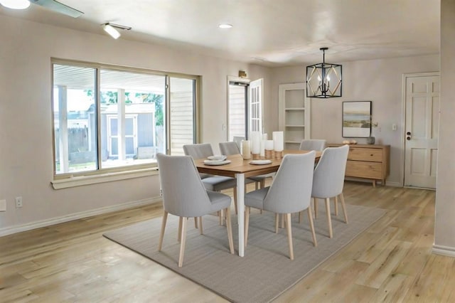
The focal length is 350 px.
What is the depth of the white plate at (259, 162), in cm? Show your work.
Opposite edges: (249, 162), (271, 162)
True size: about 21.4 cm
Size in the image = 271 - 249 = 22 px
Depth = focal length * true size / size in the image = 350 * 21.4 / 22 = 340.5 cm
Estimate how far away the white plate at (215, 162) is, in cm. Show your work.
Opposite edges: (203, 163), (230, 162)
True size: about 26.7 cm
Size in the image = sqrt((230 - 203)^2 + (163 - 162)^2) = 27 px
Depth = focal length * true size / size in the image = 350 * 26.7 / 27 = 346.1 cm
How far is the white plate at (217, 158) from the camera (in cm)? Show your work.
Opposite edges: (206, 157), (226, 157)
True size: about 21.4 cm
Size in the image = 226 - 206 = 20 px
Depth = focal length * true size / size in the image = 350 * 21.4 / 20 = 374.5 cm
